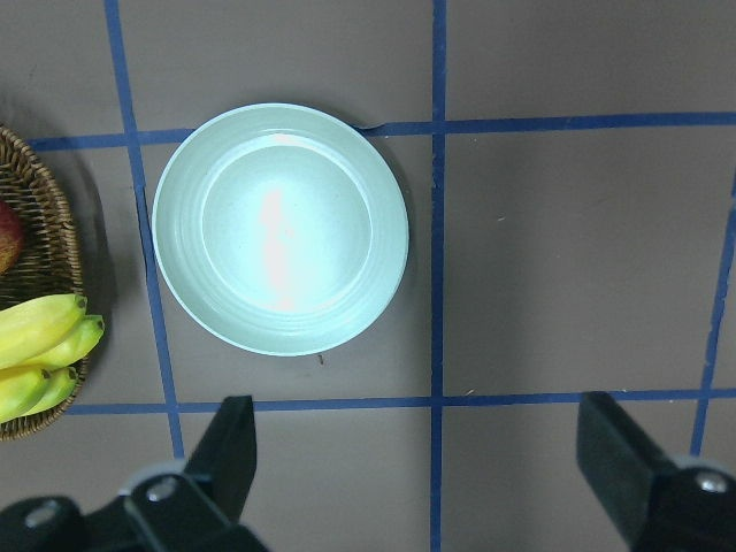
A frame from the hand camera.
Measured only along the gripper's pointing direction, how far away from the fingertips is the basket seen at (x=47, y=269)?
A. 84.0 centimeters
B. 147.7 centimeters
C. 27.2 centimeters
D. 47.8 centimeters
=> C. 27.2 centimeters
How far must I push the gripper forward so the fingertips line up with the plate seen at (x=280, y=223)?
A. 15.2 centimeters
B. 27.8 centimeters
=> B. 27.8 centimeters
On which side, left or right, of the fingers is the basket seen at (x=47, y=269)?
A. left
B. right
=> A. left
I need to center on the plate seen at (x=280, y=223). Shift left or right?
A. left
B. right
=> A. left
